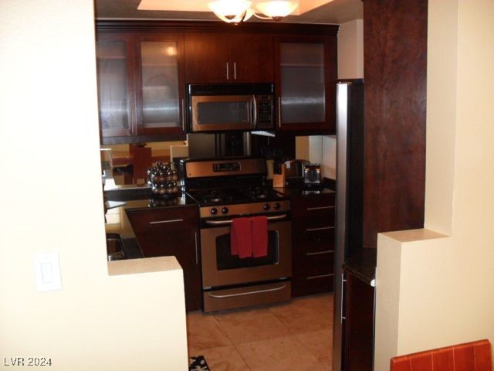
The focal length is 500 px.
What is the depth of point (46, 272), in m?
1.495
